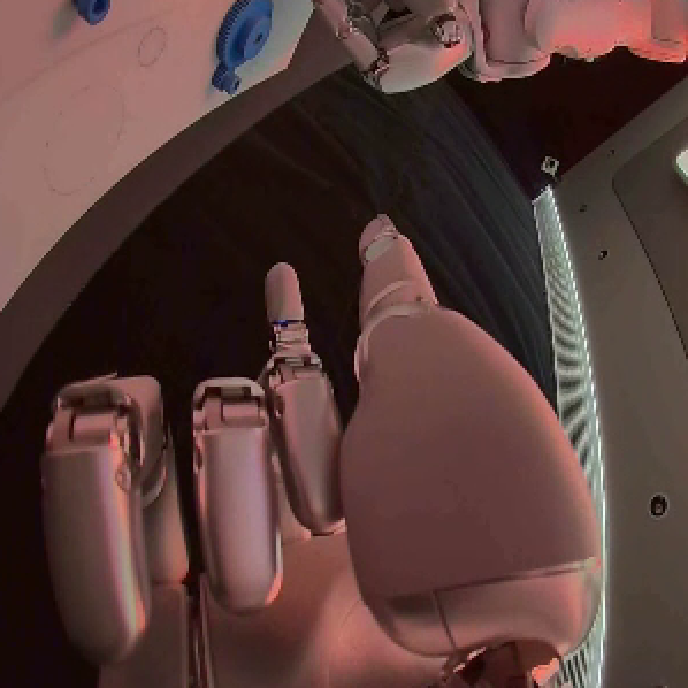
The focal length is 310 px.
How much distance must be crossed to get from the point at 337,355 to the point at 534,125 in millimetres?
2830

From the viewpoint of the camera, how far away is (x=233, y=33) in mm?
195

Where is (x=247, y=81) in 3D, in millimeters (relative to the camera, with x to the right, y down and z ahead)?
(-112, -239, 298)

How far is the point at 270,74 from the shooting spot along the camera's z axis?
0.331 meters

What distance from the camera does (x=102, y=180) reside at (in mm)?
183

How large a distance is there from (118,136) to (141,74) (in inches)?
1.60

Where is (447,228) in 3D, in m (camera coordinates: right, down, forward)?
(0.416, -0.375, 1.181)

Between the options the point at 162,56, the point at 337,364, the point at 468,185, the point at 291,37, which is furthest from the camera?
the point at 468,185

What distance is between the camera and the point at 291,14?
263 millimetres

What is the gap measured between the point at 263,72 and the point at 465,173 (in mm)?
1520

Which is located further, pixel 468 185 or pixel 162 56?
pixel 468 185

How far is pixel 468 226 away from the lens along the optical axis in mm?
1337

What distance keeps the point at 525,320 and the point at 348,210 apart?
127.4 cm

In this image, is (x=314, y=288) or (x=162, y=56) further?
(x=314, y=288)

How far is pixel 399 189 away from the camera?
1.001 meters

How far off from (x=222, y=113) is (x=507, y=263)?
5.446 ft

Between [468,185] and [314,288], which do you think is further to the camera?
[468,185]

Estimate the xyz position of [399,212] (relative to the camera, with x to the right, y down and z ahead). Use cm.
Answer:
(17.7, -34.2, 96.5)

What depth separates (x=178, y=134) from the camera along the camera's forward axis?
262 millimetres

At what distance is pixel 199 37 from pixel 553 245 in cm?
284.2

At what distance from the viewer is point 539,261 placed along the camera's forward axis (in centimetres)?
221.3

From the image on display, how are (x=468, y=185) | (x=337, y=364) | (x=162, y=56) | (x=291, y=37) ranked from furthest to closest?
1. (x=468, y=185)
2. (x=337, y=364)
3. (x=291, y=37)
4. (x=162, y=56)

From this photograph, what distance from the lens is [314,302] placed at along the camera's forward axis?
645 mm
